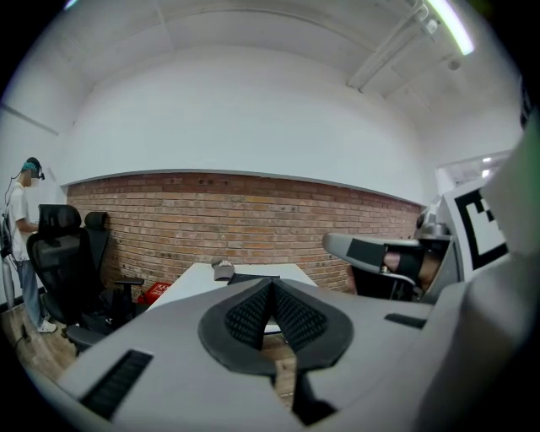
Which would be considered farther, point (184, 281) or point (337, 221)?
point (337, 221)

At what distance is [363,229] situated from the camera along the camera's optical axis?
1156 mm

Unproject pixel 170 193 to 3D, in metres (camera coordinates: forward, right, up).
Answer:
(0.842, -0.789, 0.174)

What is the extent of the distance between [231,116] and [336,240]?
105.9 centimetres

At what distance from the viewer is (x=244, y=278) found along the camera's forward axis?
24.20 inches

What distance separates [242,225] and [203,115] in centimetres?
90.0

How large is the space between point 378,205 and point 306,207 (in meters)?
0.952

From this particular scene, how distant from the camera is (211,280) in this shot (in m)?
0.660

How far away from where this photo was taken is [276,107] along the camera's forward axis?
83.6 centimetres

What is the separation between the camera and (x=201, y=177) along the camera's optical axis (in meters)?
0.886

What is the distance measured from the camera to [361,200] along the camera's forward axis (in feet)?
3.769

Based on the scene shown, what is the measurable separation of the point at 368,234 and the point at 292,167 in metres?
1.096

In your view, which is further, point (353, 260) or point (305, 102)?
point (305, 102)

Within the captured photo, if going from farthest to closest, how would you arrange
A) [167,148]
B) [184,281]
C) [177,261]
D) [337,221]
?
1. [337,221]
2. [177,261]
3. [167,148]
4. [184,281]

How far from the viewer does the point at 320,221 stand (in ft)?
3.472

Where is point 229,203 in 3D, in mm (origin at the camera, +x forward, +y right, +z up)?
(926, -310, 90)

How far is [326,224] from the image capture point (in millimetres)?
1069

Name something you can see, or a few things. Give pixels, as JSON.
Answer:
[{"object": "person", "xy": [19, 241]}, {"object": "box", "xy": [253, 278]}]
